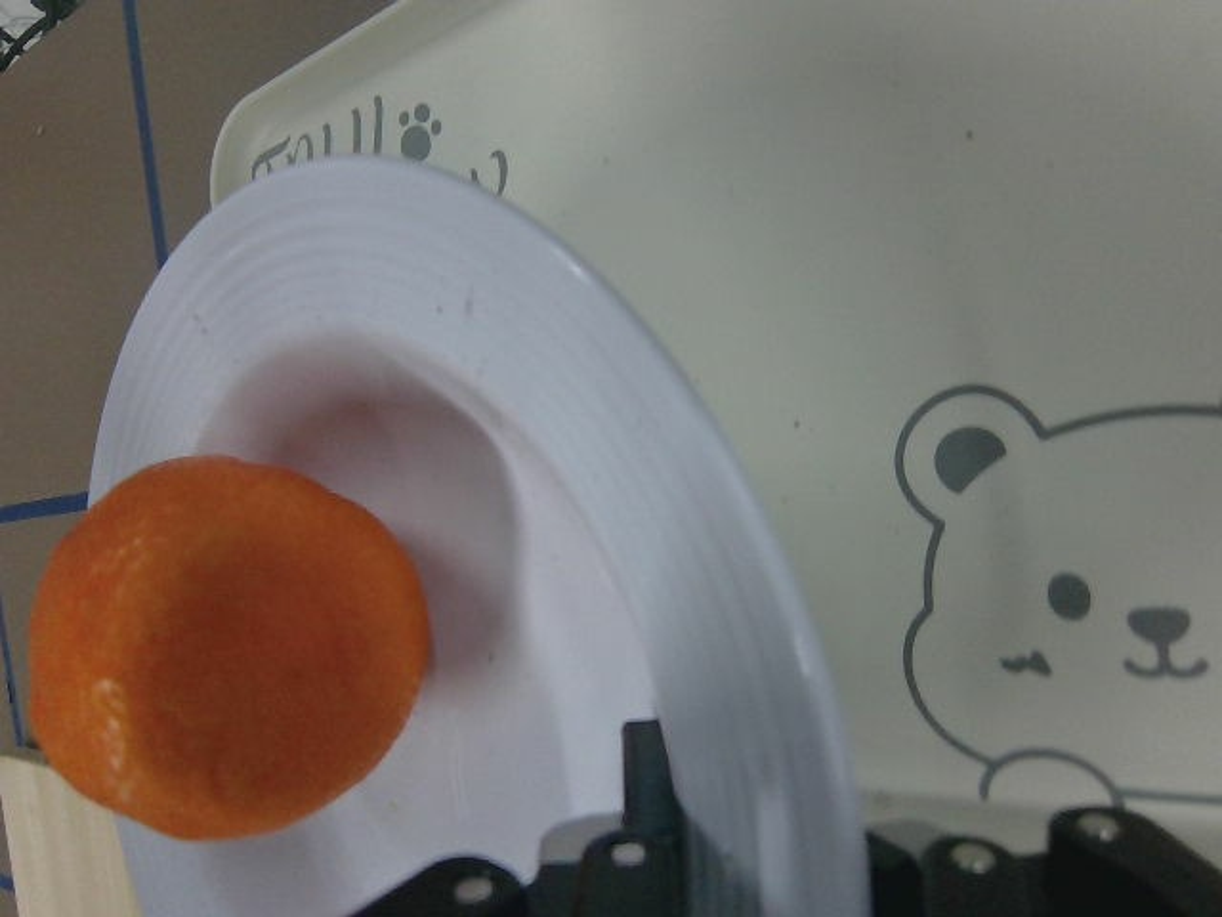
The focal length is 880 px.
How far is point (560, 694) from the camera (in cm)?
17.9
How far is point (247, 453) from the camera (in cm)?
20.1
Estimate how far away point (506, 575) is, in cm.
18.6
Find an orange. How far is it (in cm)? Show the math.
Pixel: (231, 625)
Edge pixels: (48, 569), (400, 731)
Span in pixels = √((400 - 48)² + (731 - 569)²) = 387 px
True span ≈ 7.4 cm
Distance = focal length × true span / span in pixels = 880 × 7.4 / 387 = 16.8 cm
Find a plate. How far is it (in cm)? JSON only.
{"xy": [363, 325], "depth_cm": 16.1}
